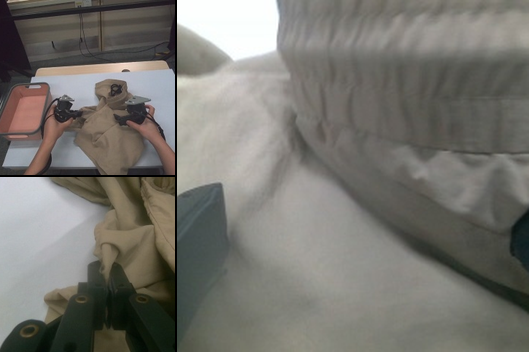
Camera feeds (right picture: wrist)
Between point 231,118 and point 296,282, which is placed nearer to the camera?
point 296,282

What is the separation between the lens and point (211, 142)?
0.101 m

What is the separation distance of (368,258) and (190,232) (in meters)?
0.047

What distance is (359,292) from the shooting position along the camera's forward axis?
0.084 m

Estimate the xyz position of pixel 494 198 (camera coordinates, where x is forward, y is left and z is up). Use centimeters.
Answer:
(7.5, -3.2, -0.5)

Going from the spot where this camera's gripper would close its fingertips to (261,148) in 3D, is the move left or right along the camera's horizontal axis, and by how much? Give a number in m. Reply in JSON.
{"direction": "left", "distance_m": 0.033}

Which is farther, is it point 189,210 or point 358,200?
point 358,200

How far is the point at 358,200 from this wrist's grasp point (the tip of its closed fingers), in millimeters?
13

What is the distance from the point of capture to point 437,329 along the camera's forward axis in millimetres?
81

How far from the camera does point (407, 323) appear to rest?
0.267ft

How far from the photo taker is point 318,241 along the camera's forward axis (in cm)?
9.1

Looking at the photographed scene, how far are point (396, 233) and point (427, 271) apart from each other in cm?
1.4

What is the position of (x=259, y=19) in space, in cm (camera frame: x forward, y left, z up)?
(24.2, 7.2, 12.1)

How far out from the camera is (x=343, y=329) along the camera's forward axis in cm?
8.1

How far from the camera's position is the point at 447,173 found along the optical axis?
0.077 metres

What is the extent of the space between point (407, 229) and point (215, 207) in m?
0.053

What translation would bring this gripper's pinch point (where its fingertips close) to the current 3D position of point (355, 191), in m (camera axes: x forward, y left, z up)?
(-0.012, 0.003, 0.002)

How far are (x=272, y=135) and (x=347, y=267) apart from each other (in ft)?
0.160

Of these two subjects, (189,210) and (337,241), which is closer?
(189,210)

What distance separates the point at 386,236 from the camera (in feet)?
0.307

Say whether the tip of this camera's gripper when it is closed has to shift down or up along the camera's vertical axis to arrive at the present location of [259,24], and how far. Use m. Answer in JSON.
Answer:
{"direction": "up", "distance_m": 0.122}

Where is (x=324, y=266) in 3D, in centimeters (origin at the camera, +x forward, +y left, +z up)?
(8.7, 0.8, -2.5)

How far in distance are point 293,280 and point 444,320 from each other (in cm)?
4.0

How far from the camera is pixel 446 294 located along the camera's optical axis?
85 mm
